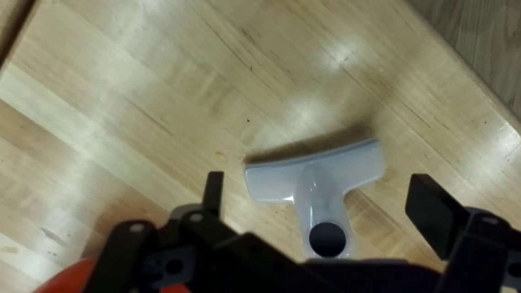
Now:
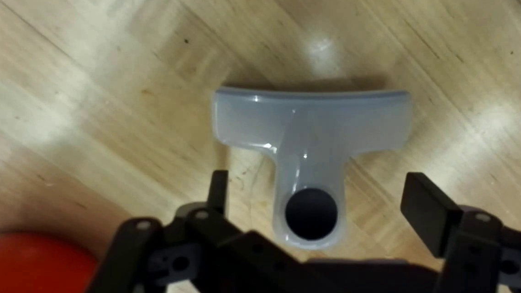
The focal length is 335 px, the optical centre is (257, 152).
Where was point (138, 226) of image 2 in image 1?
on the gripper
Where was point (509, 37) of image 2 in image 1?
[483, 112]
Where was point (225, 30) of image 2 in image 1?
[275, 112]
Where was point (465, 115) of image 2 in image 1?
[453, 166]
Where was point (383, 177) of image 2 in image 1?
[390, 209]
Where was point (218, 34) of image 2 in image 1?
[269, 115]
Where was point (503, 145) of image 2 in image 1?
[485, 187]
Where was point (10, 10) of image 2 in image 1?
[133, 104]
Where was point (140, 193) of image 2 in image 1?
hidden
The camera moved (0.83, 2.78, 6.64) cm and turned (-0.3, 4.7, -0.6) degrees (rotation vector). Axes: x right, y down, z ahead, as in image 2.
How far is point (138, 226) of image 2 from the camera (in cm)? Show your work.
Match in image 1: it moves with the camera, so can't triangulate
Depth by eye ≈ 10.6 cm
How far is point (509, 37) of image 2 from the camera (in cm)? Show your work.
Match in image 1: (483, 112)
Lens distortion: small
Without the rotation = (483, 112) rotated by (0.3, -4.7, 0.6) degrees = (446, 114)
Disparity in y = 114 - 37 = 77 px
Pixels from centre = 114 - 152 = -38 px
Depth = (focal length · move down - pixels from centre · move ahead) / disparity = (335 · 2.78 - (-38) · 6.64) / 77 = (931.3 - (-252.32)) / 77 = 1183.62 / 77 = 15.4 cm
